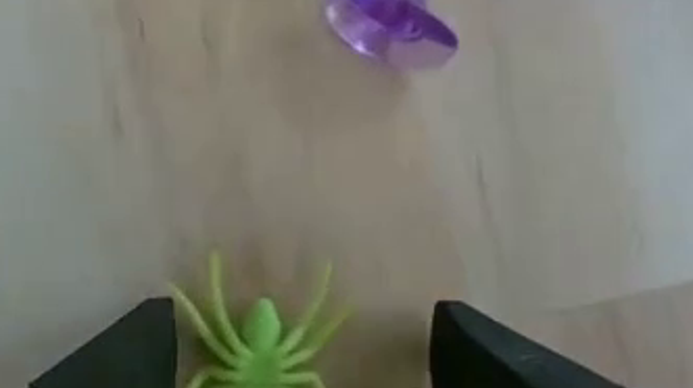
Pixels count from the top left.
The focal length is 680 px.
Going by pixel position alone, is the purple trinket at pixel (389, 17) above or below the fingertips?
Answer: In the image, the purple trinket at pixel (389, 17) is above the fingertips.
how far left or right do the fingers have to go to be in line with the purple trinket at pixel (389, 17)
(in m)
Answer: Best guess: 0.013 m to the right.
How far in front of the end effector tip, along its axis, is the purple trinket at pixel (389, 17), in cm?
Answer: 2.6 cm in the pointing direction.
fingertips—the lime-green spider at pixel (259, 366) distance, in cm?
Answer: About 1.1 cm from the lime-green spider at pixel (259, 366).
